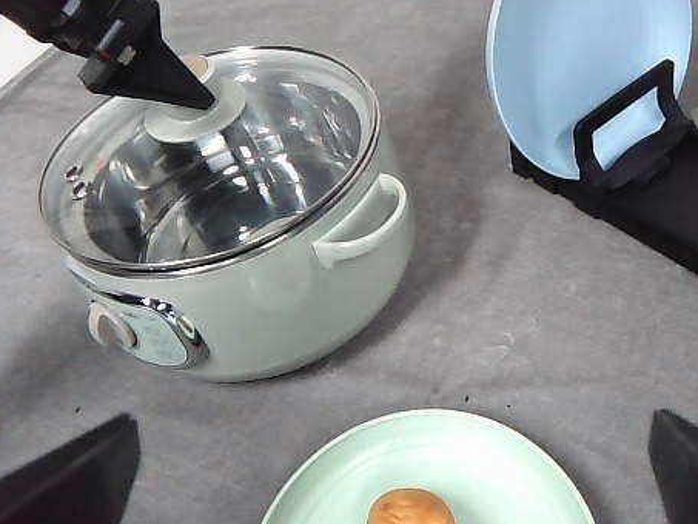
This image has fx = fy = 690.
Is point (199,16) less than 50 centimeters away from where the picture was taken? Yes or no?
no
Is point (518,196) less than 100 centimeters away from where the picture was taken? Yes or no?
yes
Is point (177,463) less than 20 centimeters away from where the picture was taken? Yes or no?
no
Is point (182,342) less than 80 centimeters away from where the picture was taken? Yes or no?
yes
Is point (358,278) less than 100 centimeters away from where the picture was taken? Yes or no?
yes
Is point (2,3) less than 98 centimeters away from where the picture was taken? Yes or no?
yes
